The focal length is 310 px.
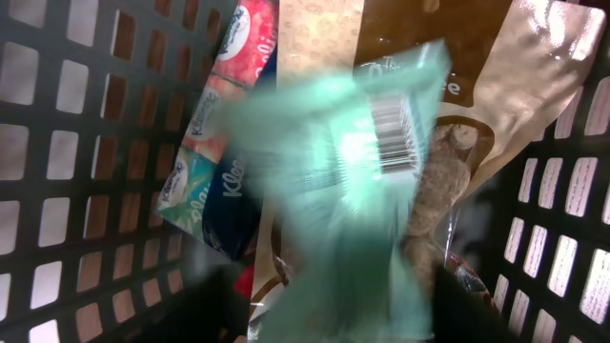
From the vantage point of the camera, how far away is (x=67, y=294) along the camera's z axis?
0.542 feet

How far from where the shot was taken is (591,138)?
134mm

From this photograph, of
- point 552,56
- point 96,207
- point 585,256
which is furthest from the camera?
point 96,207

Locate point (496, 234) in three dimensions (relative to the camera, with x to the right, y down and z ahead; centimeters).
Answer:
(11.7, 3.9, 19.0)

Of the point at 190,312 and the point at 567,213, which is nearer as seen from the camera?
the point at 190,312

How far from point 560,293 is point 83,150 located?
0.24m

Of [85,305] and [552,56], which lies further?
[85,305]

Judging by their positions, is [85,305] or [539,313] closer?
[539,313]

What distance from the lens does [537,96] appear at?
15.8 centimetres

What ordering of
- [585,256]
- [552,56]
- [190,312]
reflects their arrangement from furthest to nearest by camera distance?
[552,56], [585,256], [190,312]

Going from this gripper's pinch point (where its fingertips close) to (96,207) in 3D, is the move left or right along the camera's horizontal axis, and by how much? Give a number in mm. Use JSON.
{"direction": "left", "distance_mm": 118}

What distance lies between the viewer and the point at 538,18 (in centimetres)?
14.7

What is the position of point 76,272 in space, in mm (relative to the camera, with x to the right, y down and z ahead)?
(-127, 56, 168)

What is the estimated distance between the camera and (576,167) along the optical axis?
139 millimetres

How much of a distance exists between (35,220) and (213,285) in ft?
0.42

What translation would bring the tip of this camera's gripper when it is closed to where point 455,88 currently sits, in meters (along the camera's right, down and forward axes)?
(0.080, -0.079, 0.070)

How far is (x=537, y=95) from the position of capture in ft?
0.52

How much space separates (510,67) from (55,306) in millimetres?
268

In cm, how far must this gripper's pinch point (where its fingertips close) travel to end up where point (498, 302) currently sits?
14.2

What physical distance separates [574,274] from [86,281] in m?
0.24

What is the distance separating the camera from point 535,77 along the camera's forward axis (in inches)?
6.13

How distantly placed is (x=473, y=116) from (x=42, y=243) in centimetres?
23.0

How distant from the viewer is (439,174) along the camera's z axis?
0.540 ft

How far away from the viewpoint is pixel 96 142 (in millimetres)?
169

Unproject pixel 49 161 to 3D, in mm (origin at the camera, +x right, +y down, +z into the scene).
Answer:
(-127, -5, 151)

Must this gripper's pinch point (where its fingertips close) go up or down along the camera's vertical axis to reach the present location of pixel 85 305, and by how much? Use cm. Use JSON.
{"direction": "down", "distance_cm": 4.2}

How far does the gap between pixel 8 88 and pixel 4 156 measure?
31 mm
